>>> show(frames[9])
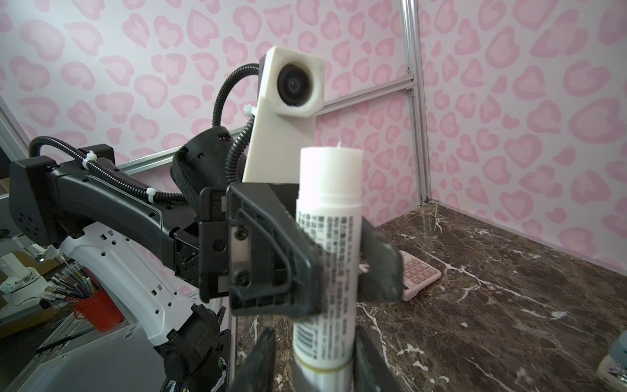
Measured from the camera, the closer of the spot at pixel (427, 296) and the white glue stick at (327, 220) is the white glue stick at (327, 220).
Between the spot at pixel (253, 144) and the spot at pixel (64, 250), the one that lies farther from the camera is the spot at pixel (64, 250).
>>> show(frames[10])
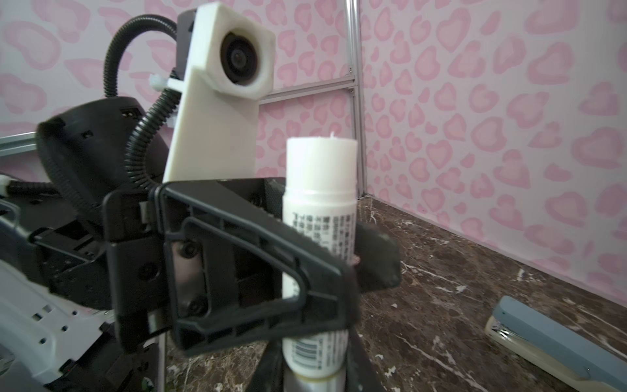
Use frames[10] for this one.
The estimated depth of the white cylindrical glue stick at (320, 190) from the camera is 0.066 meters.
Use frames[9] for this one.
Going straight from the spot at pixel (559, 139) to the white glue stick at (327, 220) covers 0.631 meters.
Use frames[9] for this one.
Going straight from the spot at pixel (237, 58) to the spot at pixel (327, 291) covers 0.662 meters.
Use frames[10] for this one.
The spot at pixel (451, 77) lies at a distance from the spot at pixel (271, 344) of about 0.652 meters.
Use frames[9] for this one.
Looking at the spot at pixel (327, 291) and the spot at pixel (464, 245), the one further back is the spot at pixel (464, 245).
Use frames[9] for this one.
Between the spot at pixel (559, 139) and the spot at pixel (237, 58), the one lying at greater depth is the spot at pixel (237, 58).
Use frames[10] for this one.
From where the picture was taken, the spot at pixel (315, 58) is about 0.685 meters away.
